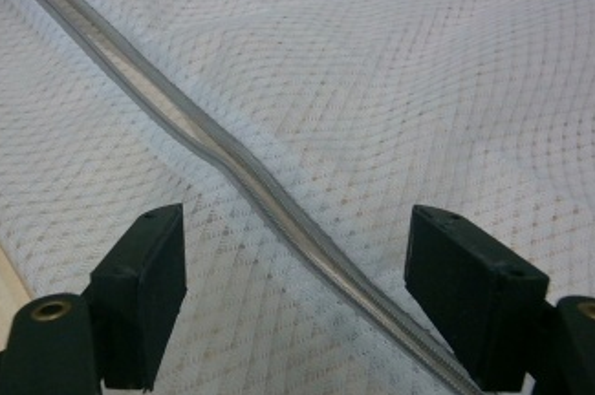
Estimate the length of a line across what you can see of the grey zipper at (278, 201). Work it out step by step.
Physical size ~ 1.3 cm
Opposite edges: (264, 217), (287, 193)
Apparent size = sqrt((287 - 264)**2 + (217 - 193)**2) = 33 px
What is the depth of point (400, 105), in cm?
17.8
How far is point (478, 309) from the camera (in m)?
0.072
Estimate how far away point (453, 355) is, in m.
0.122
